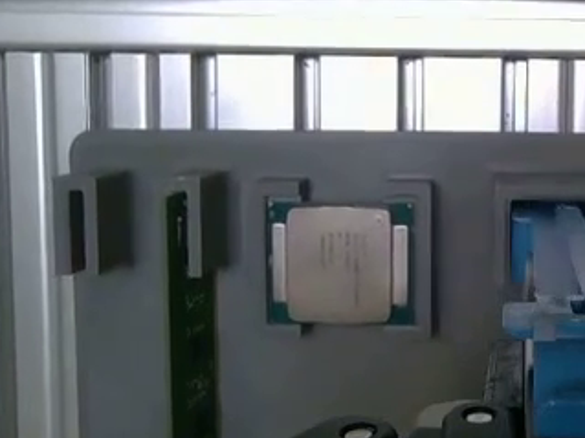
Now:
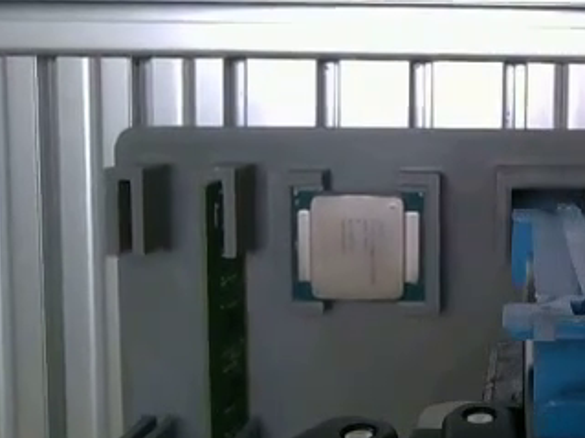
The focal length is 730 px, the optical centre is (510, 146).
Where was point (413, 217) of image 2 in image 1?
[401, 231]
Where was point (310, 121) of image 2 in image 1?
[288, 124]
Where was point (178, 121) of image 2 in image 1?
[142, 124]
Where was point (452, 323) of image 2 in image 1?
[445, 348]
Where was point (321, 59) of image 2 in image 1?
[300, 55]
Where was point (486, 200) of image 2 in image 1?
[483, 212]
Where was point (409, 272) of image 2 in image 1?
[397, 292]
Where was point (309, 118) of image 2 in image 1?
[286, 120]
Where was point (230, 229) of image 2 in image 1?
[195, 246]
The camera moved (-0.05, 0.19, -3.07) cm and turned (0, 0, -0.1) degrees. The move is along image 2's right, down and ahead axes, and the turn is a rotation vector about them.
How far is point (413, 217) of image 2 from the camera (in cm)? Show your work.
In image 1: (401, 231)
Lens distortion: small
Corrected for the turn = (401, 231) rotated by (0, 0, 0.1) degrees = (401, 231)
Shift in y = 231 - 217 = 14 px
Pixels from centre = 231 - 146 = 85 px
Depth = (focal length * move down - pixels from centre * move ahead) / shift = (730 * 0.19 - 85 * (-3.07)) / 14 = (138.7 - (-260.95)) / 14 = 399.65 / 14 = 28.5 cm
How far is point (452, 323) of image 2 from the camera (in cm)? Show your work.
In image 1: (445, 348)
Lens distortion: small
Corrected for the turn = (445, 348) rotated by (0, 0, 0.1) degrees = (445, 348)
Shift in y = 348 - 323 = 25 px
Pixels from centre = 348 - 146 = 202 px
Depth = (focal length * move down - pixels from centre * move ahead) / shift = (730 * 0.19 - 202 * (-3.07)) / 25 = (138.7 - (-620.14)) / 25 = 758.84 / 25 = 30.4 cm
